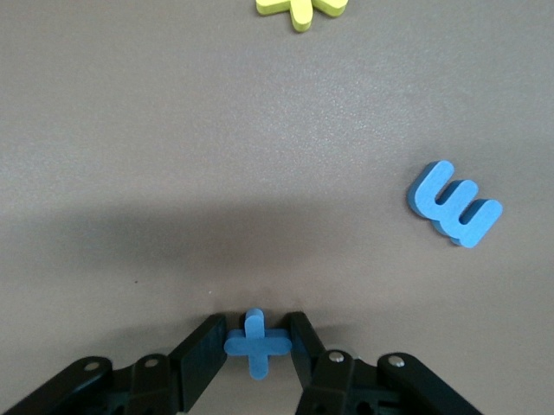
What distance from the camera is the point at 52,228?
0.144 meters

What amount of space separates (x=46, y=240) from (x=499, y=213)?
19.5 cm

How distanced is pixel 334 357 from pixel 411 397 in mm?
29

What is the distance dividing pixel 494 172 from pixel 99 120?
171 mm

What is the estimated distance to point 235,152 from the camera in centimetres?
14.2

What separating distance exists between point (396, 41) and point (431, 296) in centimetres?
11.3

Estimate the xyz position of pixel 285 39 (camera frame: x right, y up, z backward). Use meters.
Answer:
(0.003, 0.070, -0.138)

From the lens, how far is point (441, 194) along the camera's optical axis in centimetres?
14.7

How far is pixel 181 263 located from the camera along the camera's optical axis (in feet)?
0.481

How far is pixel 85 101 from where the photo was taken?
0.139 meters

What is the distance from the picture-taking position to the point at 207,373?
12.7 cm

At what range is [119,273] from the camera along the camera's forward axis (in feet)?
0.480

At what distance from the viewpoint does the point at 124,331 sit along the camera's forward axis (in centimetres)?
14.9

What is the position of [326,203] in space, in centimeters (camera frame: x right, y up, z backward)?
(2.1, 0.2, -14.5)

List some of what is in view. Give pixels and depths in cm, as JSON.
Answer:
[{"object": "blue letter", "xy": [257, 343], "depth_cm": 14.2}]
